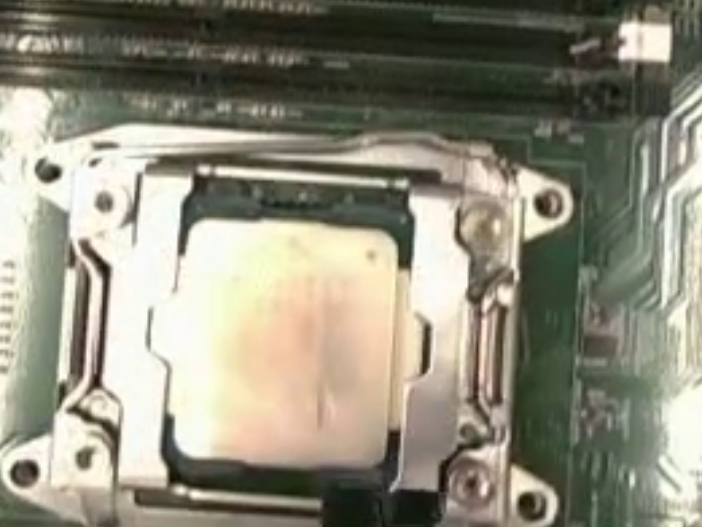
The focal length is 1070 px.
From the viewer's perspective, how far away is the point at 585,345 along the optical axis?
0.204 m

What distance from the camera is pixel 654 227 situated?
20.4cm

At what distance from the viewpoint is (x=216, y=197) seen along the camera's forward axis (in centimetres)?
19.7

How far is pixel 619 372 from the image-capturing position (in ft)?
0.672

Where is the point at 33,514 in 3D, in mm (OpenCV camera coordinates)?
(-58, 46, 201)

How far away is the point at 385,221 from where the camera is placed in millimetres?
197

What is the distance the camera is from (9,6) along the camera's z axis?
19.4 centimetres

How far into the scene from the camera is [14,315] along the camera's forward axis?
0.652 ft

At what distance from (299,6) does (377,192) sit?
0.038 m

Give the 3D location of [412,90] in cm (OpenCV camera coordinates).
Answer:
(1.2, -3.3, 19.9)

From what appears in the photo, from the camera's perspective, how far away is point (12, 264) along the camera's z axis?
19.8 centimetres

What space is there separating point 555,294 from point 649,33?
5.1 centimetres

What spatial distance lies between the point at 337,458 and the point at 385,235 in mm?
41

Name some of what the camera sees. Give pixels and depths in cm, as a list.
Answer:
- cpu cover [98,305]: 19.5 cm

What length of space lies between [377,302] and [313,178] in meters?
0.025
